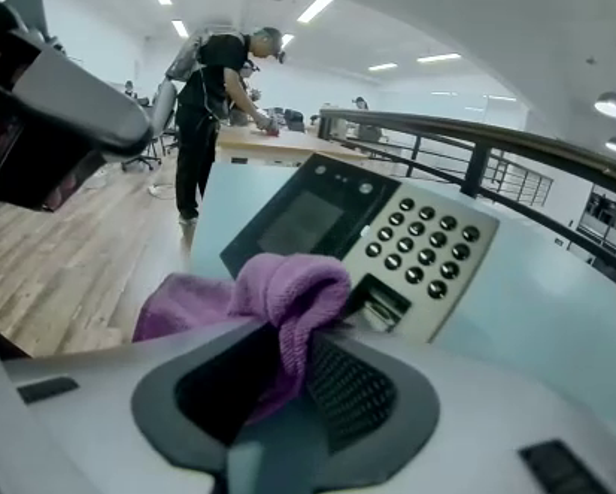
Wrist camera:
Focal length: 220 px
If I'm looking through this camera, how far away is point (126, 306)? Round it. 0.98m
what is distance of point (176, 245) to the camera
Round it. 1.50m
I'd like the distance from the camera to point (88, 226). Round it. 1.40m
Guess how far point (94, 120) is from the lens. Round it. 0.07m
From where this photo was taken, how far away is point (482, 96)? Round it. 3.80m
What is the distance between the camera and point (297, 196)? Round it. 0.18m
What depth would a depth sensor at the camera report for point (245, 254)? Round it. 0.18m
